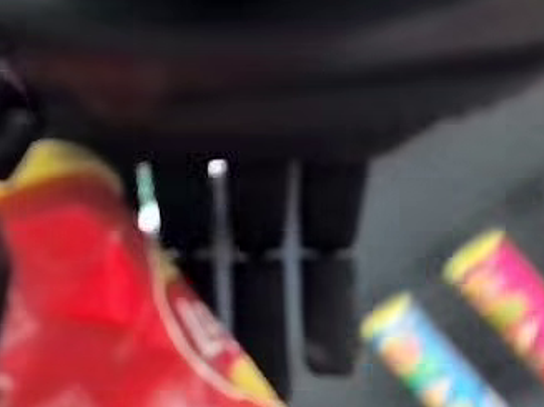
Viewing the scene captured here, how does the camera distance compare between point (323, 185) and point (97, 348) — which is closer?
point (97, 348)

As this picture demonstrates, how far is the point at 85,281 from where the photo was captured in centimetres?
8.2

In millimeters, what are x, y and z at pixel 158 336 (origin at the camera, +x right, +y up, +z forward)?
(-20, -23, 83)

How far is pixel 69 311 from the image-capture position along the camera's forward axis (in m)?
0.08

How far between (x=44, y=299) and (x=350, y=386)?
0.70m

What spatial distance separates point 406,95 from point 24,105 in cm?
5.0

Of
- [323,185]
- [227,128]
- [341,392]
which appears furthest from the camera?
[341,392]

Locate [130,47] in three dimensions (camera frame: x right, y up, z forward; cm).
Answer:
(-1.5, 1.6, 5.4)

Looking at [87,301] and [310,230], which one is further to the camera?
[310,230]

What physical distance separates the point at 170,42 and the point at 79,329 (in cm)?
5.1

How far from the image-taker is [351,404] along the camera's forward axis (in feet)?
2.35

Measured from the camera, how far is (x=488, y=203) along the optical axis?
69.6cm

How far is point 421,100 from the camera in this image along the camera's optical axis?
0.213 ft

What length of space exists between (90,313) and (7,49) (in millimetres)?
43

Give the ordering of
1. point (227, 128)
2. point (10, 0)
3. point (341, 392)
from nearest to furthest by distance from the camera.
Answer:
point (10, 0) → point (227, 128) → point (341, 392)

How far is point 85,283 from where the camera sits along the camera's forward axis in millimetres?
82

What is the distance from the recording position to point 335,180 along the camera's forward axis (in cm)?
11.0

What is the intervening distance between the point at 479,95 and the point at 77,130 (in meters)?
0.06

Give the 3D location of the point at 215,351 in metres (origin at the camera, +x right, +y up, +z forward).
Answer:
(-0.010, -0.027, 0.088)

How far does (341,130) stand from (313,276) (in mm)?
57

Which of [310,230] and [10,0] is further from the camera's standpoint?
[310,230]

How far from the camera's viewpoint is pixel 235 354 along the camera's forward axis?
9.1 centimetres

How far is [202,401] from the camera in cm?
8.1
